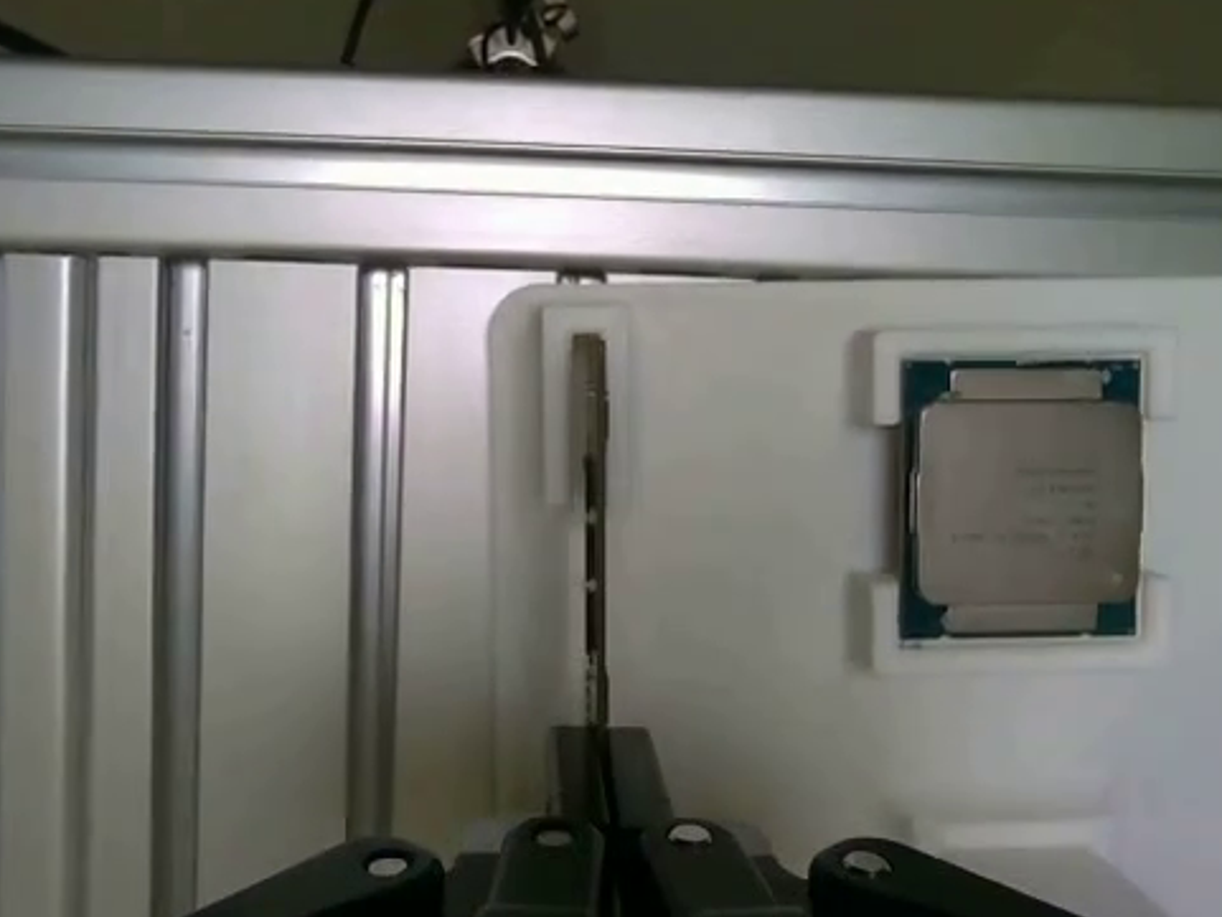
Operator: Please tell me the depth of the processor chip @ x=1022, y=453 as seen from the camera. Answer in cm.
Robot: Roughly 18.2 centimeters
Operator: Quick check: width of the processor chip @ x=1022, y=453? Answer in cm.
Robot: Roughly 4.3 centimeters
